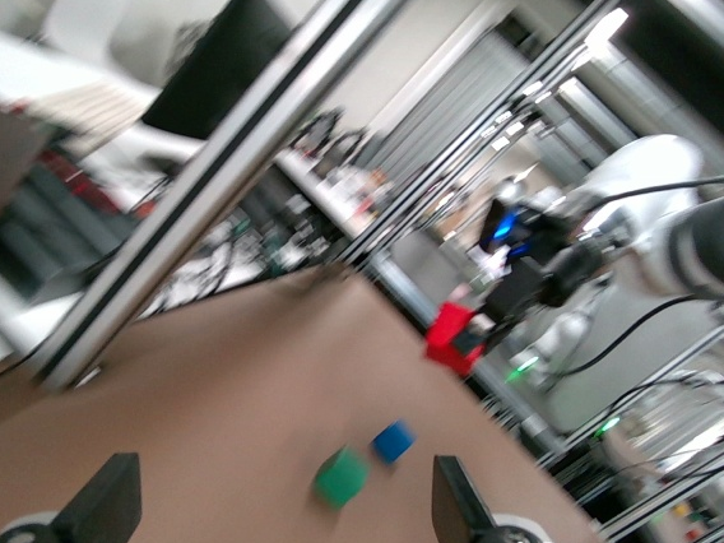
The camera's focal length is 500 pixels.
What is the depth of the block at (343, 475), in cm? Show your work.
Physical span ≈ 7.3 cm
Endpoints: (322, 497), (361, 458)
Span in the image = sqrt((361 - 322)^2 + (497 - 458)^2) = 55 px
Depth = focal length * physical span / span in the image = 500 * 7.3 / 55 = 66.4 cm
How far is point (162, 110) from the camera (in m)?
0.820
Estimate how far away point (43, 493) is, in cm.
41.1
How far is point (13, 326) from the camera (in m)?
0.487
